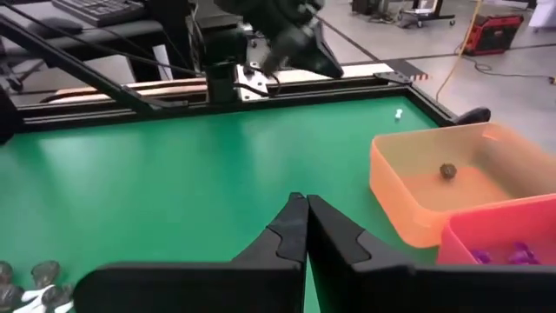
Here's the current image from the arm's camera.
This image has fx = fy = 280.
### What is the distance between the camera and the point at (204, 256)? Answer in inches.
roughly 11.6 inches

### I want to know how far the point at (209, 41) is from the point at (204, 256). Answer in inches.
roughly 12.5 inches

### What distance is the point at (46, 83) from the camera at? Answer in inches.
roughly 98.2 inches

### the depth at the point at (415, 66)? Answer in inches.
roughly 114.7 inches

